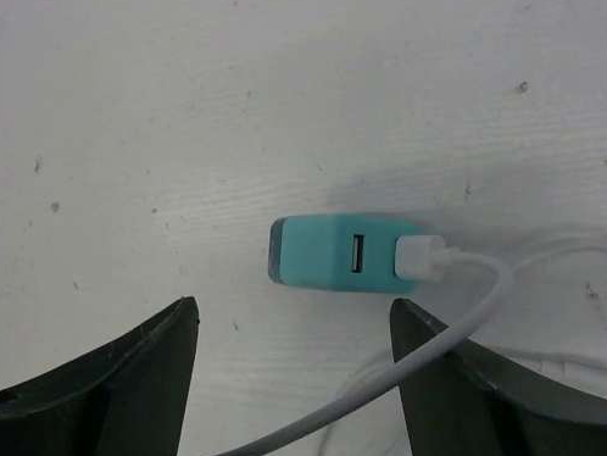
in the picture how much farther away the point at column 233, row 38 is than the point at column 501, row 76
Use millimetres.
42 mm
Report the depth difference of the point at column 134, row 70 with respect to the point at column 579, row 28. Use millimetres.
75 mm
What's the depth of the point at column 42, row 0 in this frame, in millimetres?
270 mm
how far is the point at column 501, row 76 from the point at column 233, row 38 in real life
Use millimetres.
119 mm
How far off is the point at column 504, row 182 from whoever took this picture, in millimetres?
185 mm
